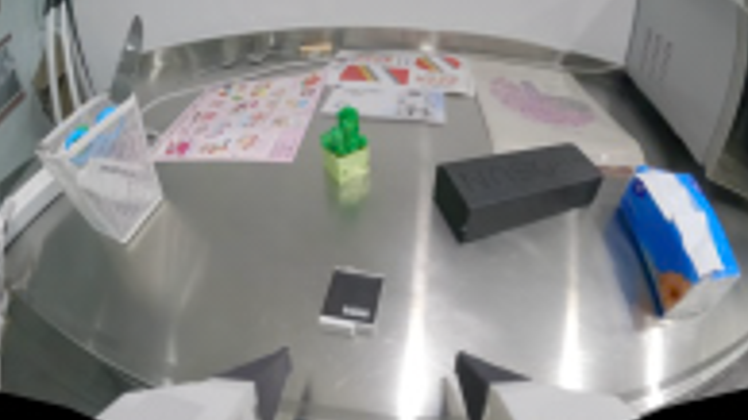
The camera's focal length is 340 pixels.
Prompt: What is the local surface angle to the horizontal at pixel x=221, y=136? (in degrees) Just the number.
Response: 0

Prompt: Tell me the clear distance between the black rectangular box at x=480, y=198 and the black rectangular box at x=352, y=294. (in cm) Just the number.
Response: 7.1

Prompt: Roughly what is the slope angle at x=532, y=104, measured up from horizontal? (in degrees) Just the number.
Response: 0

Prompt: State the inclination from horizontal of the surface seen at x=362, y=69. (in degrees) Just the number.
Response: 1

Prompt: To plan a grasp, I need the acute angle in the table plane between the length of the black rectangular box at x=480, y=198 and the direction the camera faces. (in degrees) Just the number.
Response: 74

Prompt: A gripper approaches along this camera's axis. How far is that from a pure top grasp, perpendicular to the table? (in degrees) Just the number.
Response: 45

